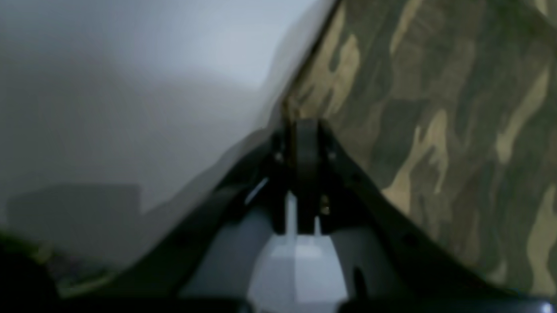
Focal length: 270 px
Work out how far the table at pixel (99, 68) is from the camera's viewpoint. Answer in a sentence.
That's 0.123 m.
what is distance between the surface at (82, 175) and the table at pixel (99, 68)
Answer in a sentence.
It's about 0.047 m.
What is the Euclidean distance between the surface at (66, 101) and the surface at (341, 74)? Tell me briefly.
Somewhere around 0.121 m.
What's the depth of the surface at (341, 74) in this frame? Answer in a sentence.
The surface at (341, 74) sits about 0.123 m away.
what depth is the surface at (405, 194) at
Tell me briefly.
Looks like 0.127 m.
